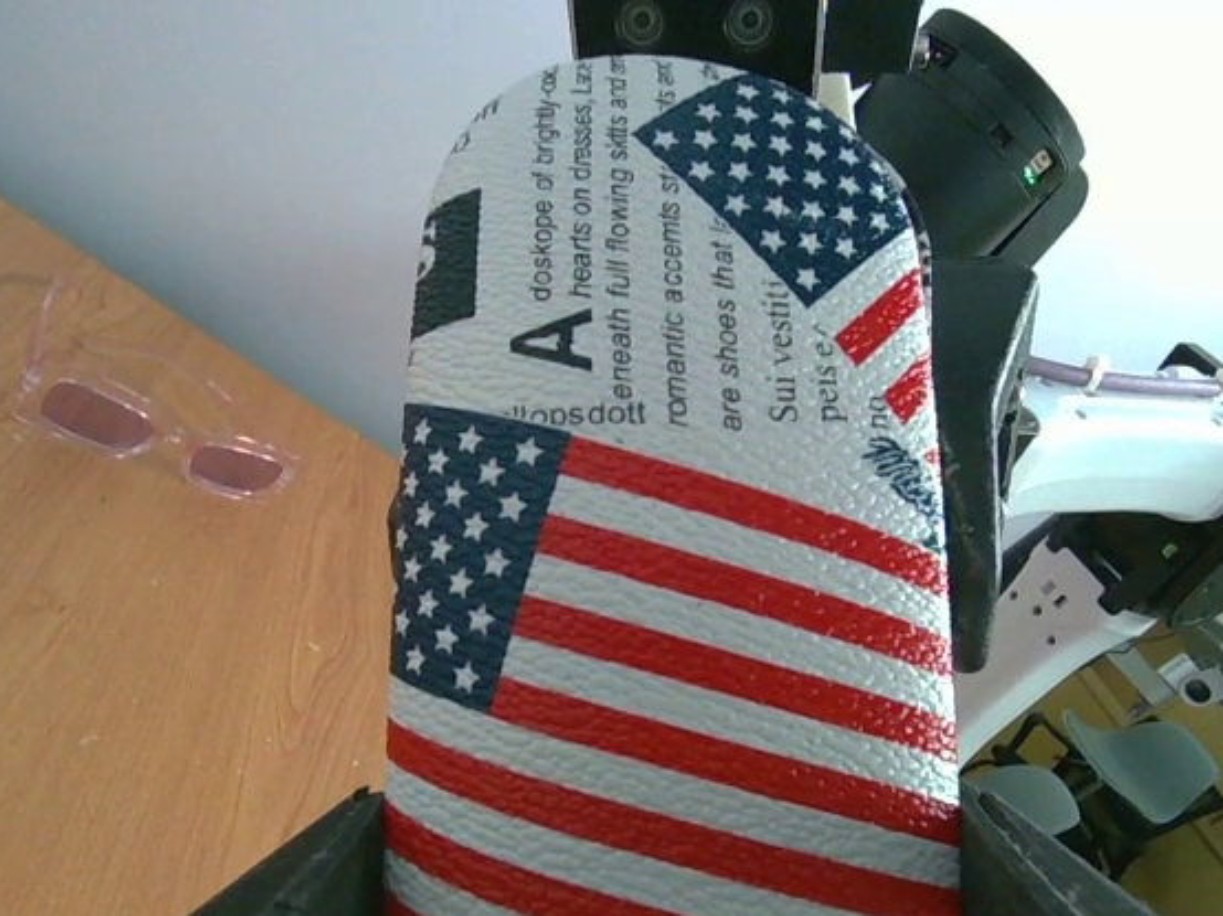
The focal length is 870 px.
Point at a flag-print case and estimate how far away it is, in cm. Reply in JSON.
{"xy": [670, 789], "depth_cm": 7.6}
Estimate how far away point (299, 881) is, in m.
0.07
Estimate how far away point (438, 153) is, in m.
0.62
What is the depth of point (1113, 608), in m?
0.45
